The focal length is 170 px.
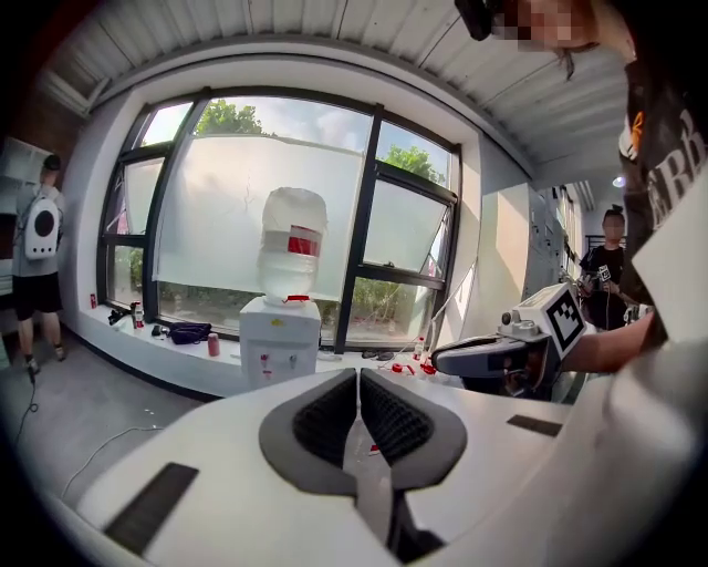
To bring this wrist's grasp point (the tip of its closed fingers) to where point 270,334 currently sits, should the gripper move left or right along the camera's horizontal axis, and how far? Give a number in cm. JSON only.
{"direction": "left", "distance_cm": 32.4}

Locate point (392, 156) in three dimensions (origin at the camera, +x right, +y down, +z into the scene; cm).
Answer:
(31.4, -114.0, 124.6)

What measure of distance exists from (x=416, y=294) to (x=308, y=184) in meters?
1.329

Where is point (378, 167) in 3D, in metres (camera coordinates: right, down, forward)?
(0.177, -0.939, 1.165)

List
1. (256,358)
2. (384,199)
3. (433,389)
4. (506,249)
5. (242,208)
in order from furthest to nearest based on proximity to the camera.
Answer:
(384,199), (242,208), (506,249), (256,358), (433,389)

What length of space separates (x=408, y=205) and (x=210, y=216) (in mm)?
1608

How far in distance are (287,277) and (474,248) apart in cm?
140.7

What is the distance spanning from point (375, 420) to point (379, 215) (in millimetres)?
1373

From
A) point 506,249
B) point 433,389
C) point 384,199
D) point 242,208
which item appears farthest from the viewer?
point 384,199

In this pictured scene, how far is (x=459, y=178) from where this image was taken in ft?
4.393

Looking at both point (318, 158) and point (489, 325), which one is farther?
point (318, 158)

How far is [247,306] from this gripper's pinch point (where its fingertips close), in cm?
64.8

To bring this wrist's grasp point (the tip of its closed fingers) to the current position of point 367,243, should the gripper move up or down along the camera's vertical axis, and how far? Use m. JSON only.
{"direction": "up", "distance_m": 0.389}

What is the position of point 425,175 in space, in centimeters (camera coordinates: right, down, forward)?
(65.4, -105.0, 136.0)

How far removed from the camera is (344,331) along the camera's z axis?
4.078ft

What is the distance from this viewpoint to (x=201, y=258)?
3.285 feet

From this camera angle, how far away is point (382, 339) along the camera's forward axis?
151.1 cm

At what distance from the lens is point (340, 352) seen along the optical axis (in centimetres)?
125.9

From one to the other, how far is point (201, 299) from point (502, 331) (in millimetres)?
1678

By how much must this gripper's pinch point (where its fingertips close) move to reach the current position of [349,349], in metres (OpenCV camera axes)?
(-0.070, 0.467, 1.205)

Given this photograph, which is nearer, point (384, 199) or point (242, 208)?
point (242, 208)

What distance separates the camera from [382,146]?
3.959 ft

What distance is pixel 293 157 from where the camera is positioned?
3.497ft

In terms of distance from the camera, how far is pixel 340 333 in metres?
1.236

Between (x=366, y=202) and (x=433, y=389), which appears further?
(x=366, y=202)

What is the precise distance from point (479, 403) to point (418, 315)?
65.68 inches

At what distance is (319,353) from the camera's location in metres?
1.169
